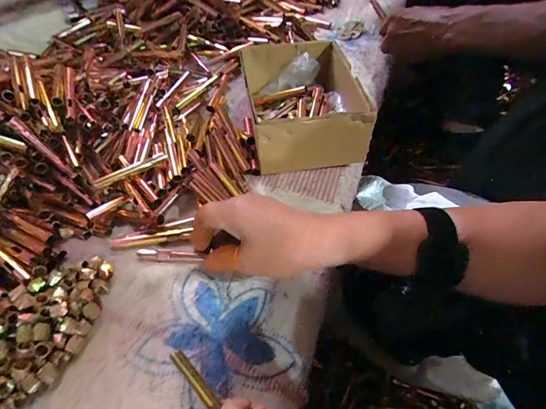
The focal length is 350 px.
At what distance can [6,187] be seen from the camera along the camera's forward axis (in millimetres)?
380

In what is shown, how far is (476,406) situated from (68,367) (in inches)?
26.50

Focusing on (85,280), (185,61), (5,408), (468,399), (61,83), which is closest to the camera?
(5,408)

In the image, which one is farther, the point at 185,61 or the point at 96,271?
the point at 185,61

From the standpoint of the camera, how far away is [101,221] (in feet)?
1.239

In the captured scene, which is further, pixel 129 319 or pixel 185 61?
pixel 185 61

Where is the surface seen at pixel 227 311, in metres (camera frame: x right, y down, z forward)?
(-0.038, 0.091, 0.298)

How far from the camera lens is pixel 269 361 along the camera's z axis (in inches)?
11.39

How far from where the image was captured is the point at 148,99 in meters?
0.488

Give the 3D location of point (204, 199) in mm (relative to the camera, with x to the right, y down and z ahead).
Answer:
(-72, -5, 367)

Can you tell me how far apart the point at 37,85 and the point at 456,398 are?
81.2cm

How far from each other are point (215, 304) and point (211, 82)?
1.121 ft

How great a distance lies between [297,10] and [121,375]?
691 mm

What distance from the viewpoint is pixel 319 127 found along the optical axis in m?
0.372

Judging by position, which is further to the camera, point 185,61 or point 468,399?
point 468,399

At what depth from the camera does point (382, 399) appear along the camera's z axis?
64.1 cm

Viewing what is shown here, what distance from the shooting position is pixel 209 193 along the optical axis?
14.60 inches

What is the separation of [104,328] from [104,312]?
1.5cm

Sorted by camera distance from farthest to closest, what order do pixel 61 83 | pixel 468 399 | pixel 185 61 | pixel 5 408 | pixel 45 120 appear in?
pixel 468 399 → pixel 185 61 → pixel 61 83 → pixel 45 120 → pixel 5 408

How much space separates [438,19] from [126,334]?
0.532m

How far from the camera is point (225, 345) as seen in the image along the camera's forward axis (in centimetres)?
28.2

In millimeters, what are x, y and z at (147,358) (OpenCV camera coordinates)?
(-98, 120, 273)

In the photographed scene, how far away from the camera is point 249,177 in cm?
41.5
